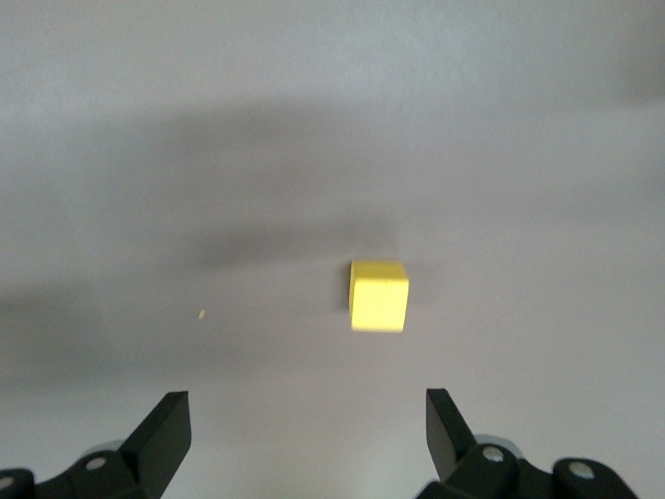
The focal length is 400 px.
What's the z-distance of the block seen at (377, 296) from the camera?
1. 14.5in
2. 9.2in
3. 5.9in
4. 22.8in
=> 1
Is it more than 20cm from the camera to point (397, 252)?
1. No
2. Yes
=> 2
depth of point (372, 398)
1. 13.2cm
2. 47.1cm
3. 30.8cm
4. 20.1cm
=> 2
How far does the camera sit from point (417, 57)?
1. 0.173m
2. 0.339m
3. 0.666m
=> 2
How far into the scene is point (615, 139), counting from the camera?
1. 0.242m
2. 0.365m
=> 2
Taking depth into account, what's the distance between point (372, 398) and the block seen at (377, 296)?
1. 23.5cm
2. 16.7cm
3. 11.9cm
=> 2
